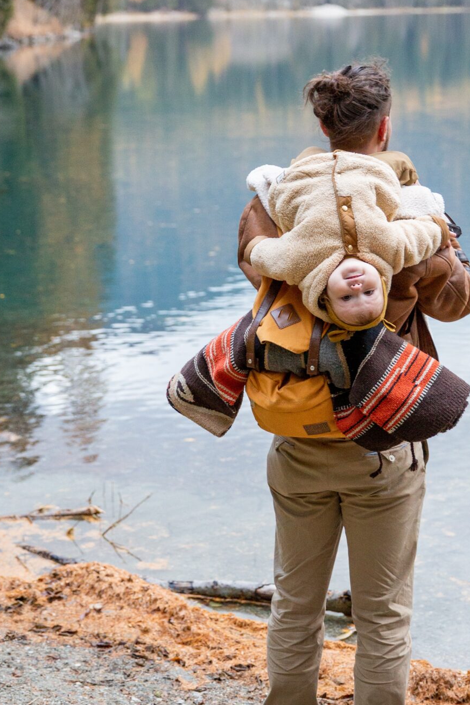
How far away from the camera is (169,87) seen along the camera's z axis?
28593 millimetres

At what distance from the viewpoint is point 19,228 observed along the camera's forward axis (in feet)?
39.7

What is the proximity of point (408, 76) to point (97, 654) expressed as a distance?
29018mm

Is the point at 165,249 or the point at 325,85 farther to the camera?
the point at 165,249

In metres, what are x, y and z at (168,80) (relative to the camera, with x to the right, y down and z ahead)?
(-1.89, -7.73, 30.91)

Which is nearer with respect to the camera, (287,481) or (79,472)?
(287,481)

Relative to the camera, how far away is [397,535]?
266 centimetres

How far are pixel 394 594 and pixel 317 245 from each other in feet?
2.83

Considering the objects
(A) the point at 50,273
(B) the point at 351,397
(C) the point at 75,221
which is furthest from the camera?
(C) the point at 75,221

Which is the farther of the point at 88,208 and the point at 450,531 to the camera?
the point at 88,208

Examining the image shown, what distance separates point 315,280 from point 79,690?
1551 millimetres

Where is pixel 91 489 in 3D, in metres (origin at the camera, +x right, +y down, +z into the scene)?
(-0.74, 0.70, 5.76)

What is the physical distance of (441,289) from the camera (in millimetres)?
2631

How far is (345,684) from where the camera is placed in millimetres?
3521

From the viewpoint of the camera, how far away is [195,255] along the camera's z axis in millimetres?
10766

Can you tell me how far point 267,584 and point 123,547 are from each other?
2.83 ft

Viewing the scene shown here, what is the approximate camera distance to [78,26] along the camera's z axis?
206ft

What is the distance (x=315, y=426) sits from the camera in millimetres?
2550

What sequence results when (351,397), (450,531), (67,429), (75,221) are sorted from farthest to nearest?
(75,221) > (67,429) > (450,531) > (351,397)

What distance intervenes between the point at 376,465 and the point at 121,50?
4732 cm

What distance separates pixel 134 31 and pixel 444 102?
54.7 metres

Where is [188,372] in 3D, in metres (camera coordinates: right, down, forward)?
(-0.12, 0.05, 2.77)

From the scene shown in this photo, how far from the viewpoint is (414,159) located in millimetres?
15898
